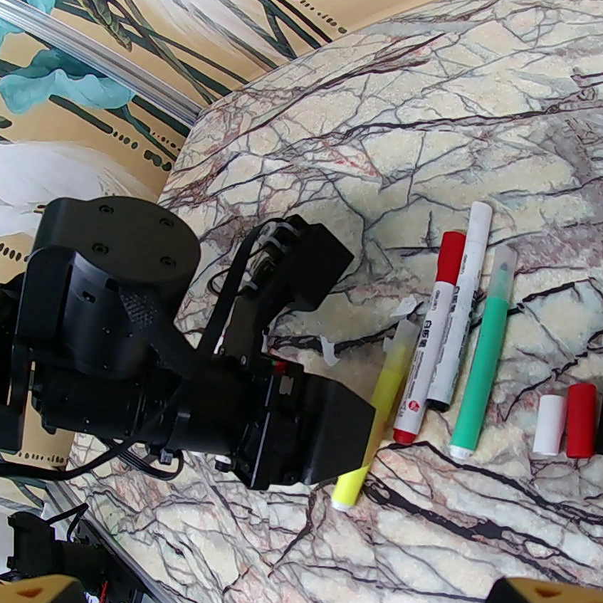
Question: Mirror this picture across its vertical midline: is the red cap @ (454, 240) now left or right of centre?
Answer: left

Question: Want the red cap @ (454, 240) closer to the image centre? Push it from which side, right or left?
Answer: right

